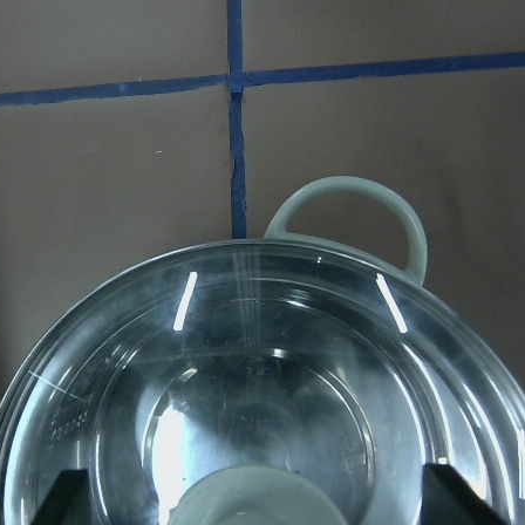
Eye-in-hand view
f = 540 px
the pot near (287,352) left/right of gripper: right
the pot along-axis offset from fingertips: 15.2 cm
the pot height off gripper centerline, wrist view: up: 0.4 cm
